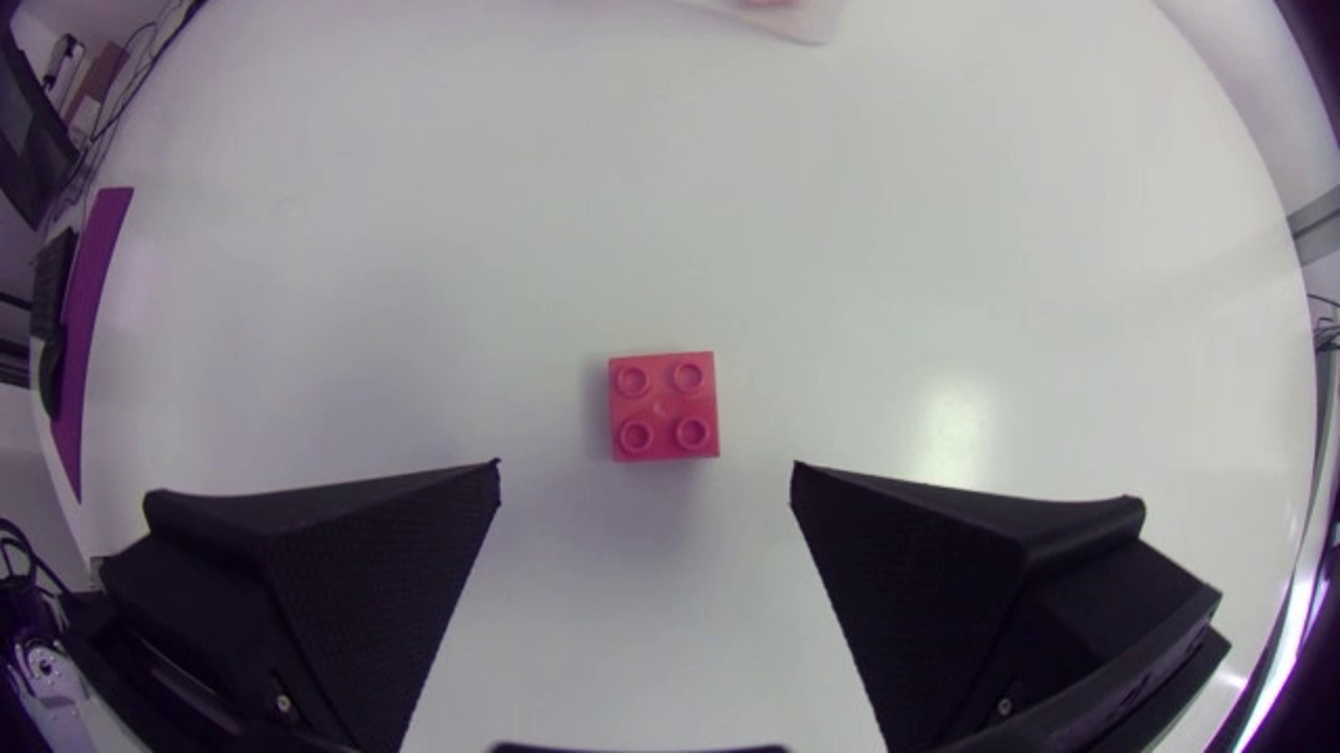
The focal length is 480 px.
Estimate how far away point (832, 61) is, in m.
0.175
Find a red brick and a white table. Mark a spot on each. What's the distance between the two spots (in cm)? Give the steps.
Red brick: at (668, 408), depth ≈ 13.8 cm
White table: at (985, 249), depth ≈ 15.6 cm
Gap in the image plane ≈ 14.3 cm
Depth gap = 15.6 - 13.8 = 1.8 cm
Straight-line distance = √(gap in the image plane² + depth gap²) = √(14.3² + 1.8²) = 14.4 cm
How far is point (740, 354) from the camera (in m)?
0.158
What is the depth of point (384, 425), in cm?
16.6
